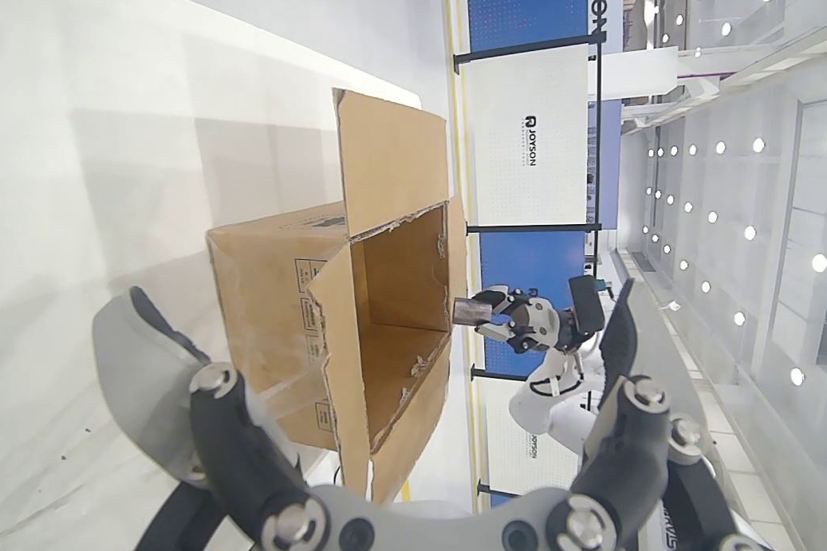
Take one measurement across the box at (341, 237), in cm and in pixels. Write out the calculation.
Physical size ~ 35.6 cm
Opposite edges: (300, 443), (370, 97)
Apparent size = sqrt((370 - 300)**2 + (443 - 97)**2) = 353 px
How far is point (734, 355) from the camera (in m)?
5.723
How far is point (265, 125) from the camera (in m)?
0.436
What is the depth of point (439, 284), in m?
0.639
